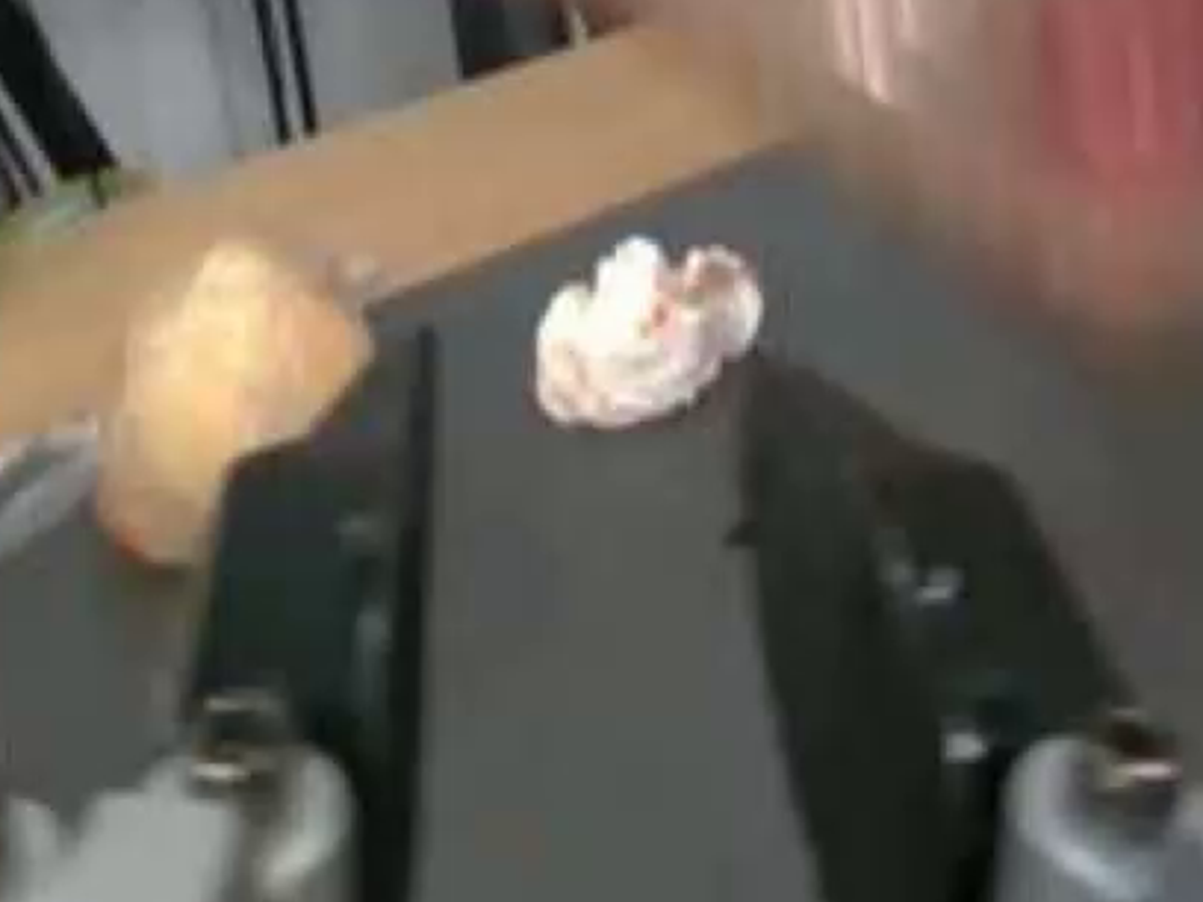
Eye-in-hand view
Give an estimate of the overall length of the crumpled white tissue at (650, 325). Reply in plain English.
Best guess, 0.067 m.
